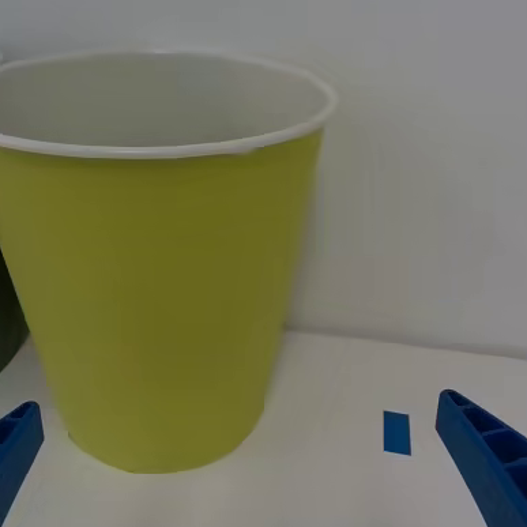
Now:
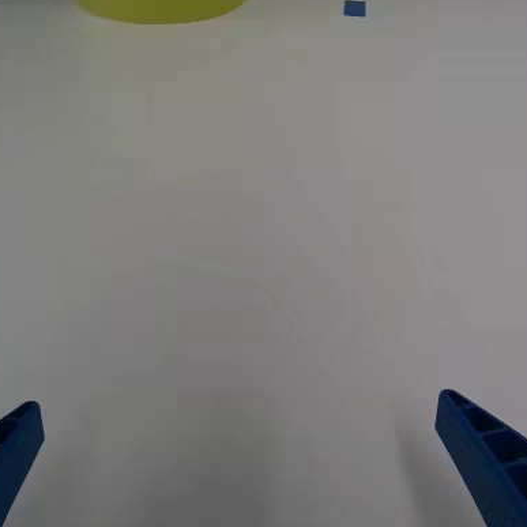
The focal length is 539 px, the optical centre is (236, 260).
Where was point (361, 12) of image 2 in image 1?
[405, 444]
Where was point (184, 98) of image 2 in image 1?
out of view
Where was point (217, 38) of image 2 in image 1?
[224, 515]
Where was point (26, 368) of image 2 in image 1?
out of view
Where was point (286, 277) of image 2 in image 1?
out of view
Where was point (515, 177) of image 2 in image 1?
out of view
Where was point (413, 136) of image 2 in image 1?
out of view
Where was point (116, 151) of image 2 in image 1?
out of view
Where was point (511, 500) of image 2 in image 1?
on the gripper
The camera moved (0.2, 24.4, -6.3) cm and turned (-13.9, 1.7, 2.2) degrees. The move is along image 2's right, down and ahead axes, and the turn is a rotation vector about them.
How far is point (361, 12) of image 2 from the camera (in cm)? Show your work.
Same point in image 1: (405, 444)
Lens distortion: small
Corrected for the turn = (405, 444) rotated by (13.9, -1.7, -2.2) degrees = (384, 300)
Shift in y = 300 − 12 = 288 px
Pixels from centre = 300 − 260 = 40 px
Depth = (focal length × move down − pixels from centre × move ahead) / shift = (539 × 24.4 − 40 × (-6.3)) / 288 = (13151.6 − (-252)) / 288 = 13403.6 / 288 = 46.5 cm
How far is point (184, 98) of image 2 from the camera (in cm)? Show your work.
Same point in image 1: out of view, so can't triangulate
Estimated depth ≈ 34.4 cm
